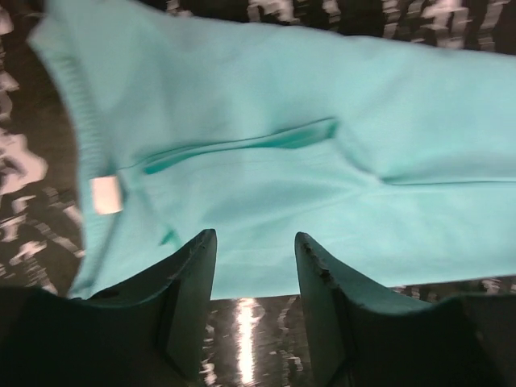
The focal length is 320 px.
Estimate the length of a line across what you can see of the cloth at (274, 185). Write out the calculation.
Real span ≈ 21.2 cm
Endpoints: (274, 26), (274, 294)
Span in pixels = 294 - 26 = 268 px
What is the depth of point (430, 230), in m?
0.298
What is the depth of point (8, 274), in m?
0.215
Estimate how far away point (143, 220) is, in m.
0.224
